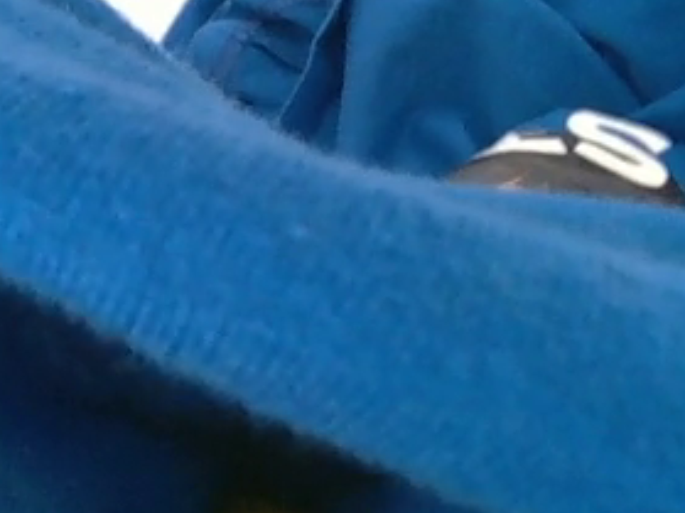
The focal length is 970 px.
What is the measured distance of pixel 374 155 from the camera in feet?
1.033

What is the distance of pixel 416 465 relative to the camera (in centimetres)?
5.7

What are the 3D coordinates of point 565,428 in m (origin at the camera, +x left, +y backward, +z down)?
(-0.012, -0.058, 0.010)

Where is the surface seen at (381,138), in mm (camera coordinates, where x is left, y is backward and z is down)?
(-12, -313, -38)

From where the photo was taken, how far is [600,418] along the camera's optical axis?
58 mm

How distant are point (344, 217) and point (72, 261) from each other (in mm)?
15

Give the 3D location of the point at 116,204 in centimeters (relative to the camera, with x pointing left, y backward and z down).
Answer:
(1.2, -5.1, -0.3)

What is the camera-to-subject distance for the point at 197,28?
1.175 feet

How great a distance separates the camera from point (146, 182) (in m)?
0.052

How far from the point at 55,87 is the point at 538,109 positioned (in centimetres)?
25.9

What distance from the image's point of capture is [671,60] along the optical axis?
288 millimetres

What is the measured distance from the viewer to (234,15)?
1.153 ft

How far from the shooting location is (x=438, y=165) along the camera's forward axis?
31.2 cm

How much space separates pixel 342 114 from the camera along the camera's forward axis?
31.6cm

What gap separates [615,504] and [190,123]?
33 millimetres
